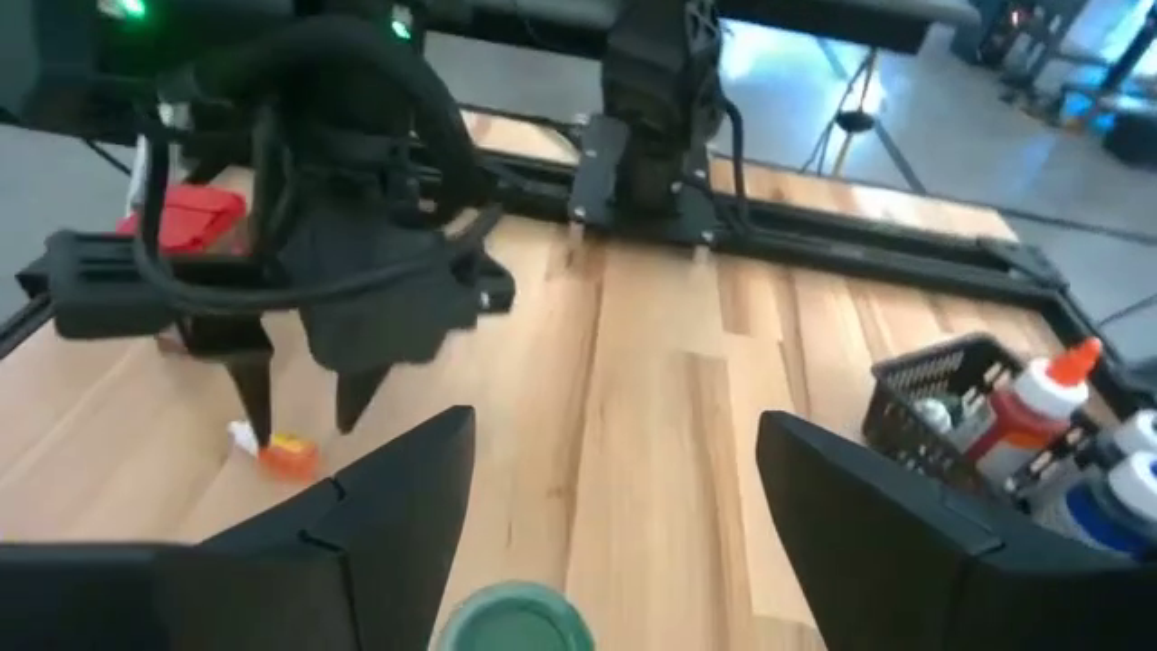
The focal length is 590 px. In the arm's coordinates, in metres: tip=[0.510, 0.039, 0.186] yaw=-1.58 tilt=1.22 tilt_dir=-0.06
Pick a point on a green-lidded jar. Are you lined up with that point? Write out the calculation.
Green-lidded jar: pixel (516, 615)
Where the gripper would land if lowered straight down: (569, 624)
Offset right in the image ≈ -0.015 m
Offset up in the image ≈ 0.002 m
Image right, in the arm's axes = (cos(yaw), sin(yaw)) = (cos(-1.58), sin(-1.58)) = (-0.009, -1.000)
Image up, in the arm's axes = (-sin(yaw), cos(yaw)) = (1.000, -0.009)
Move = offset right × image right + offset up × image up = -0.015 × (-0.009, -1.000) + 0.002 × (1.000, -0.009) = (0.002, 0.015) m
Target = tip + move = (0.510, 0.039) + (0.002, 0.015) = (0.512, 0.054) m
Distance to move = √(0.002² + 0.015²) = 0.015 m
Lined up (within 0.02 m)? 0.015 < 0.02, so yes
